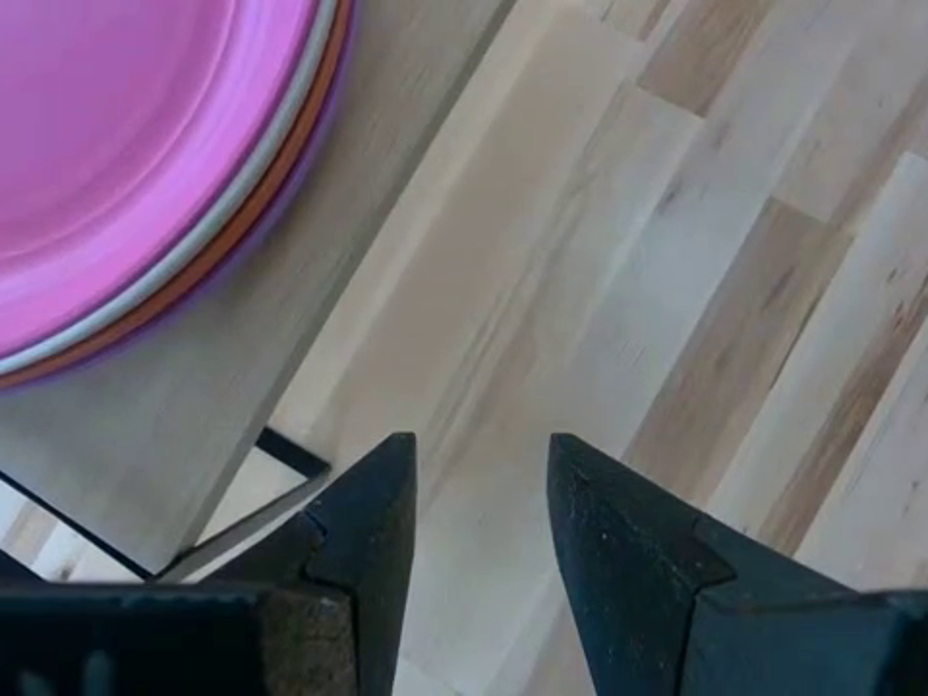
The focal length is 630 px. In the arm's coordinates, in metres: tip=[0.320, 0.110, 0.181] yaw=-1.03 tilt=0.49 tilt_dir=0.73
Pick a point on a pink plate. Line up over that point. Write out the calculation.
Pink plate: at (35, 126)
Where the gripper would land: (498, 448)
Gap right in the picture ≈ -0.102 m
Gap up in the picture ≈ 0.075 m
Picture right, in the arm's axes = (cos(yaw), sin(yaw)) = (cos(-1.03), sin(-1.03)) = (0.515, -0.857)
Picture up, in the arm's axes = (-sin(yaw), cos(yaw)) = (0.857, 0.515)
Move = gap right × picture right + gap up × picture up = -0.102 × (0.515, -0.857) + 0.075 × (0.857, 0.515) = (0.012, 0.126) m
Target = tip + move = (0.320, 0.110) + (0.012, 0.126) = (0.332, 0.236) m
Distance to move = √(0.012² + 0.126²) = 0.127 m
Lined up to begin with (within 0.02 m)? 0.127 ≥ 0.02, so no
